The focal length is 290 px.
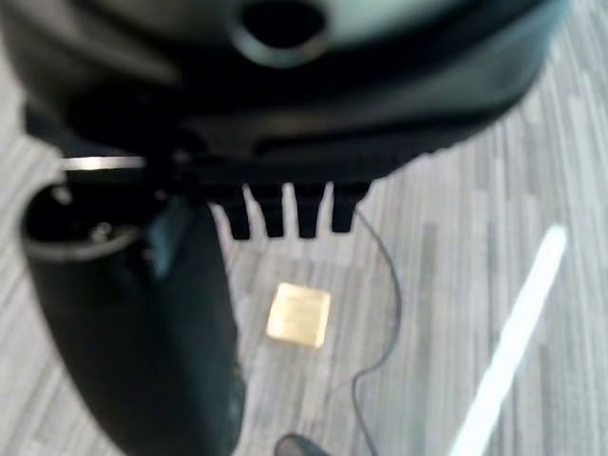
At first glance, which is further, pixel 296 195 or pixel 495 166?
pixel 495 166

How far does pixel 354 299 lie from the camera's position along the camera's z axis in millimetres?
642

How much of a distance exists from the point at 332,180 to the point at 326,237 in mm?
634

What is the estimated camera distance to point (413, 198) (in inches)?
28.67

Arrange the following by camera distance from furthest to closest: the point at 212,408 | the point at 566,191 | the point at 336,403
the point at 566,191
the point at 336,403
the point at 212,408

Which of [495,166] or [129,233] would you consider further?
[495,166]

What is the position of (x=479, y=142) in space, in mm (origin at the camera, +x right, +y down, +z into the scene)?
(474, -254, 771)

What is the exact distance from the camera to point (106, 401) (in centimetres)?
7.9

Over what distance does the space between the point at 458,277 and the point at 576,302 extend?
23.6 centimetres

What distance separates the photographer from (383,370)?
1.903 ft

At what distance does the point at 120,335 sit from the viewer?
7.0cm

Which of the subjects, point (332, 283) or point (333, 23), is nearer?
point (333, 23)

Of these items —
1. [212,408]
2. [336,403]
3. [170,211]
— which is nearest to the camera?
[170,211]

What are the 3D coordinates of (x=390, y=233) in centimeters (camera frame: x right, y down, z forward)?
(21.5, -1.0, 69.7)

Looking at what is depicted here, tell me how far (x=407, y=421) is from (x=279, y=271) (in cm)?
39.4

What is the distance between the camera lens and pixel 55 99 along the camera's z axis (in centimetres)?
4.9

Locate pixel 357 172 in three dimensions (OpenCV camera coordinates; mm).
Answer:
(13, -16, 70)

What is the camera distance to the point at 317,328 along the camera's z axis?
0.619 metres

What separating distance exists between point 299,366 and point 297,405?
7.0 cm

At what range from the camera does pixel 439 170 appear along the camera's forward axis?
75.0 centimetres

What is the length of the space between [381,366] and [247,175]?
61.0cm

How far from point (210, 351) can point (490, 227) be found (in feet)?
2.512

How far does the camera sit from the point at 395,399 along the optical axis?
1.830 ft
